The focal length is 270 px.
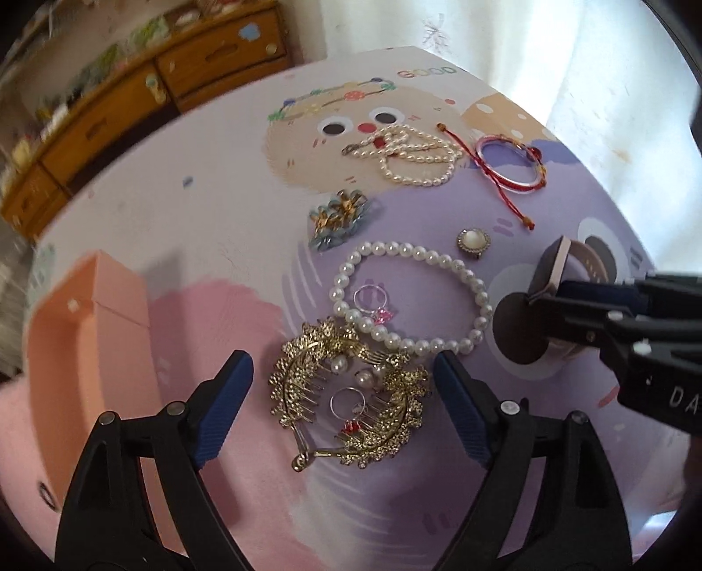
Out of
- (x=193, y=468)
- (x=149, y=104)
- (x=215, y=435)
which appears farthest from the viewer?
(x=149, y=104)

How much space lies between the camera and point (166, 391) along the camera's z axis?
0.407 feet

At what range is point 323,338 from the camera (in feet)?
0.43

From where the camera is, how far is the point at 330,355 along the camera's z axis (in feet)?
0.42

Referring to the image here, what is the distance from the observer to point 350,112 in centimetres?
20.7

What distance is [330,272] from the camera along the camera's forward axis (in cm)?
14.6

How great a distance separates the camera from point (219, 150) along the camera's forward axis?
20.3 centimetres

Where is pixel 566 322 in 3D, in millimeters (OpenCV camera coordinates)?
(101, 21, 91)

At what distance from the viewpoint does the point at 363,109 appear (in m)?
0.21

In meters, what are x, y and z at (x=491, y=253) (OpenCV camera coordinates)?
(0.087, -0.013, 0.142)

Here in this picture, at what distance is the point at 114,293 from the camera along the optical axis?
0.375ft

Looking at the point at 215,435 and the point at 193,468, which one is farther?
the point at 215,435

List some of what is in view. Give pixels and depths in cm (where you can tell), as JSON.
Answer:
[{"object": "gold hair comb", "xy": [351, 406], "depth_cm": 11.7}, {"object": "pearl bracelet", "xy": [413, 294]}, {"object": "open orange box", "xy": [84, 316]}, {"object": "watch", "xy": [571, 268], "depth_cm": 13.3}, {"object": "small pink ring", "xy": [373, 303]}, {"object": "blue flower brooch", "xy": [338, 218], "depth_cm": 14.2}]

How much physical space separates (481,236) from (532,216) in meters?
0.05

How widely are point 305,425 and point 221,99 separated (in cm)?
34.2

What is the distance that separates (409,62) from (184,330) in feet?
1.21

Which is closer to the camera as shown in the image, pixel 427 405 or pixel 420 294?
pixel 427 405

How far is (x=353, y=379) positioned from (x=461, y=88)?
0.30 meters
